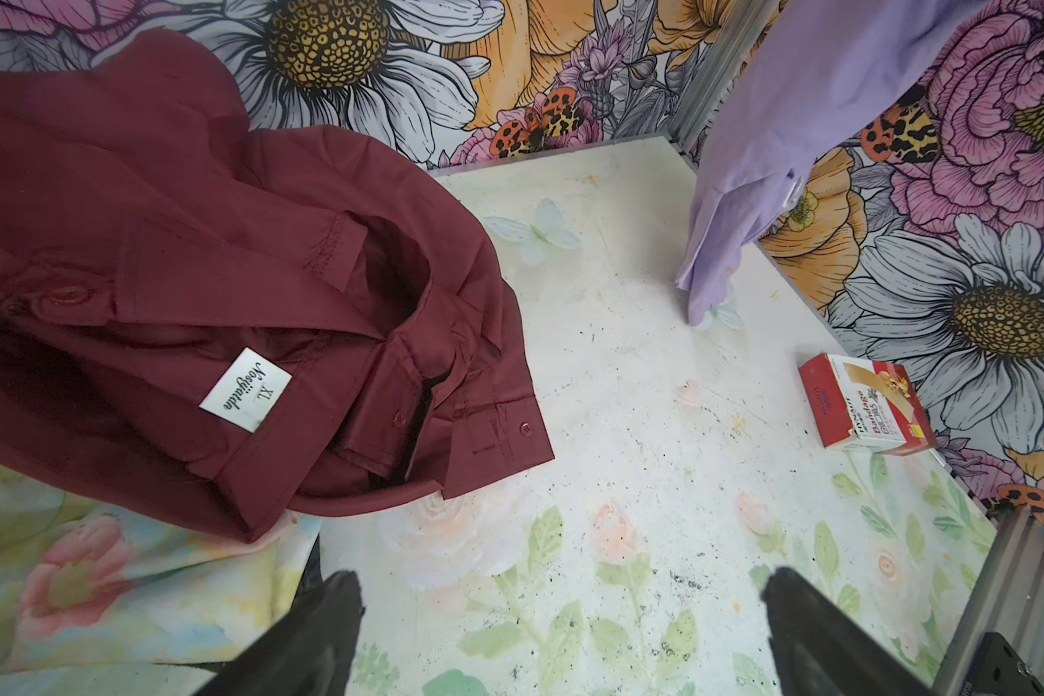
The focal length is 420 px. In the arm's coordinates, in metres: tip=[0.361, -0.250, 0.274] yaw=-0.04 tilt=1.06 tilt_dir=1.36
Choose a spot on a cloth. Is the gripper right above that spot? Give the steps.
Cloth: pixel (186, 238)
Going straight down, the gripper lands at: (458, 630)
Error right in the picture ≈ -0.161 m
Error up in the picture ≈ 0.146 m
Picture right, in the arm's axes = (cos(yaw), sin(yaw)) = (cos(-0.04), sin(-0.04)) = (0.999, -0.040)
Picture up, in the arm's axes = (-sin(yaw), cos(yaw)) = (0.040, 0.999)
Move = error right · picture right + error up · picture up = -0.161 · (0.999, -0.040) + 0.146 · (0.040, 0.999) = (-0.155, 0.152) m
Goal = tip + move = (0.361, -0.250) + (-0.155, 0.152) = (0.206, -0.098) m
Length of the move = √((-0.155)² + 0.152²) = 0.217 m
Lined up (within 0.02 m)? 0.217 ≥ 0.02, so no
